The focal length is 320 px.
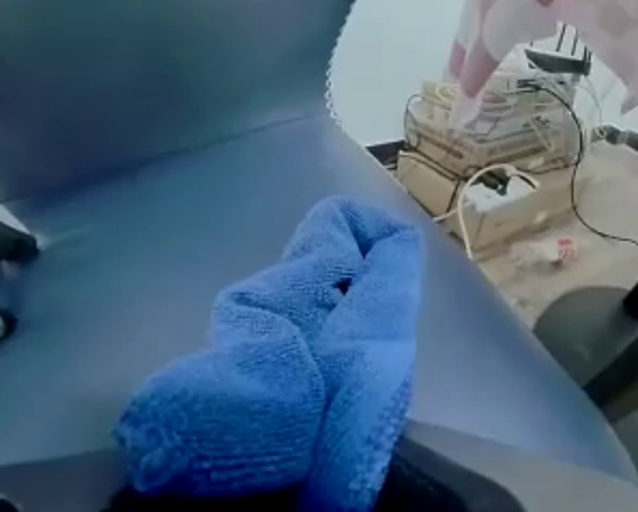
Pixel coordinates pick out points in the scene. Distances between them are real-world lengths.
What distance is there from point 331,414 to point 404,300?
0.046 m

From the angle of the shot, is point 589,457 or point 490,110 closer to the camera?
point 589,457

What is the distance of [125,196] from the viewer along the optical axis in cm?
24.1

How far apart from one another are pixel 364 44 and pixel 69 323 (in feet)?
3.160

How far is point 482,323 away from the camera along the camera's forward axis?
148 mm

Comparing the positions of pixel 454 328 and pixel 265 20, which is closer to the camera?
pixel 454 328

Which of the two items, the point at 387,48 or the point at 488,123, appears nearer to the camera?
the point at 488,123

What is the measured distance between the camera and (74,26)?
184mm

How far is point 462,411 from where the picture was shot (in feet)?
0.387

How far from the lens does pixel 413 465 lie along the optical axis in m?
0.068

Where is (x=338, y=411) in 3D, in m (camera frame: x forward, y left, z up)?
(0.081, -0.005, -0.041)

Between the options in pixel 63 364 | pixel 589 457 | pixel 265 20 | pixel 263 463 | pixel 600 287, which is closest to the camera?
pixel 263 463

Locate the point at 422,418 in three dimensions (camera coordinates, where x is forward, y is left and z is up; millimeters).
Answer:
(119, -41, -65)

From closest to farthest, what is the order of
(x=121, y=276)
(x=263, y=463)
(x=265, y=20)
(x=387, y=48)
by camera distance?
(x=263, y=463), (x=121, y=276), (x=265, y=20), (x=387, y=48)

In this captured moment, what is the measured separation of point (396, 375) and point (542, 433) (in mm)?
80

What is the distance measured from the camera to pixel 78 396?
12.3 centimetres

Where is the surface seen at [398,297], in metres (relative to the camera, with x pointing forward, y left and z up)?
(0.107, -0.027, -0.014)

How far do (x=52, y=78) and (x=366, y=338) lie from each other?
1.013 ft

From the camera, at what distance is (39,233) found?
21.5 centimetres

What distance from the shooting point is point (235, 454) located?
0.216 feet

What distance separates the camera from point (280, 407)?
0.074m

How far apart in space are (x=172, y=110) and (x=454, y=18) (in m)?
1.009

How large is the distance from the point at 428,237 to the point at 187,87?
0.236 m
